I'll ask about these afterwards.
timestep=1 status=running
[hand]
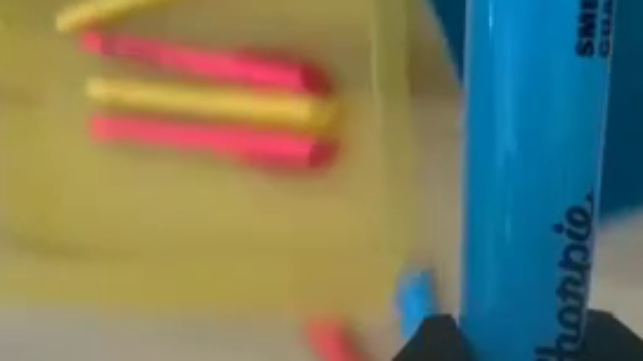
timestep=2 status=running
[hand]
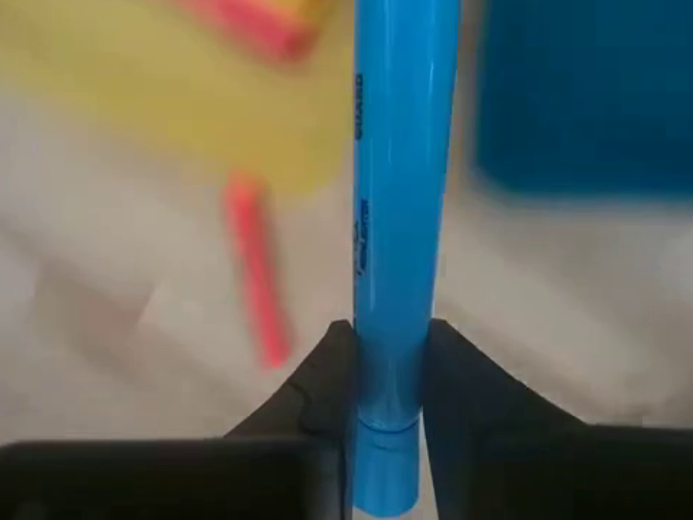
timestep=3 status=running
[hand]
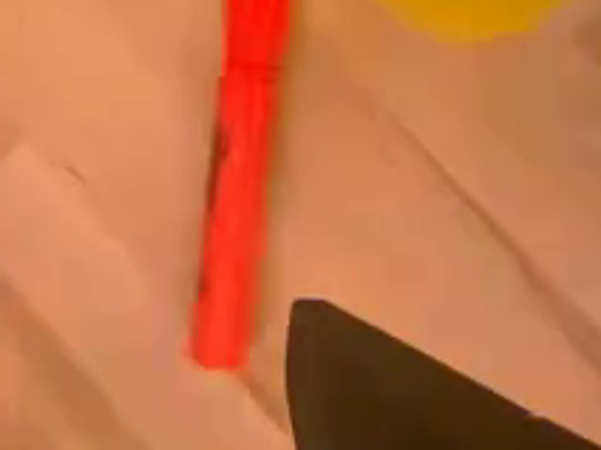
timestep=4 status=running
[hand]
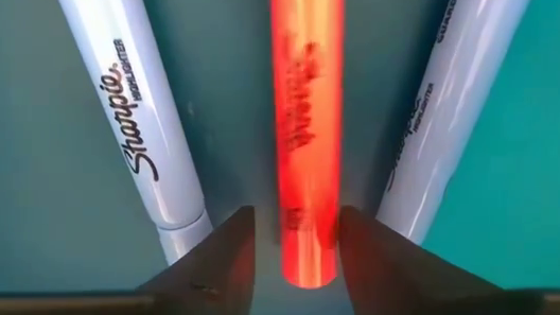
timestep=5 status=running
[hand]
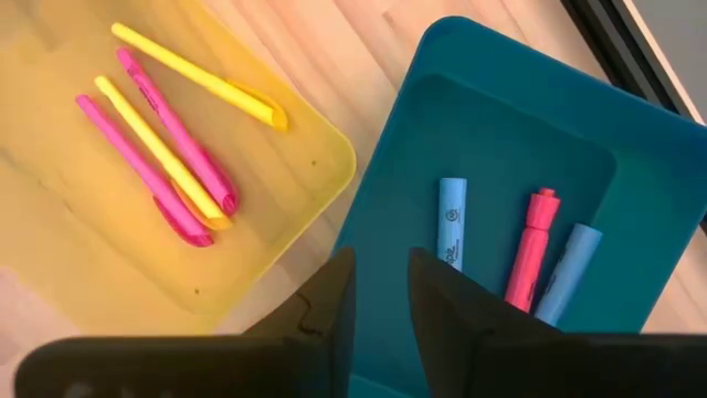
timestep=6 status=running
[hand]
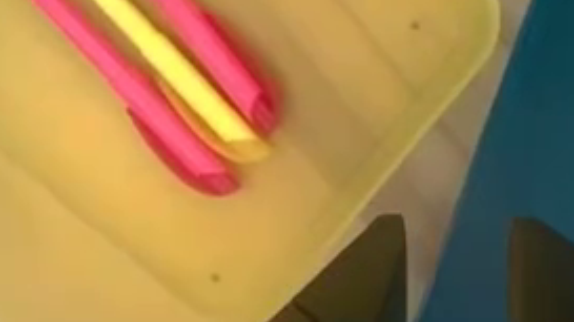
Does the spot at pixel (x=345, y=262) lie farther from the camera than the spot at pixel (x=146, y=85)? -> No
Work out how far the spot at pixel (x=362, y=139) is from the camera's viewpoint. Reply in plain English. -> Estimated at 26.8 cm.
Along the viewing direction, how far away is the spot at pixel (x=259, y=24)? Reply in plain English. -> Somewhere near 27.0 cm.
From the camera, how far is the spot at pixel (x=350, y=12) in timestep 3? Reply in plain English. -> Close to 27.3 cm.
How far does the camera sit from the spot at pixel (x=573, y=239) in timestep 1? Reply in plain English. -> 8.6 cm, roughly.
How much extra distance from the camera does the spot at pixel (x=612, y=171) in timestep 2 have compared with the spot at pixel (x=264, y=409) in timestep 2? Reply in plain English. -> That's about 18.0 cm.
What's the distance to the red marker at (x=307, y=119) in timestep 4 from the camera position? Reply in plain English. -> It's 8.7 cm away.
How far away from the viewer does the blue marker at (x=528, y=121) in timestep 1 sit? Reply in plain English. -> Around 8.4 cm.
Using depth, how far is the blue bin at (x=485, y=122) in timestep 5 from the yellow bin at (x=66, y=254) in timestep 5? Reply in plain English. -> 32.9 cm
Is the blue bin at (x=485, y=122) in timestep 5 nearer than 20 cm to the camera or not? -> No
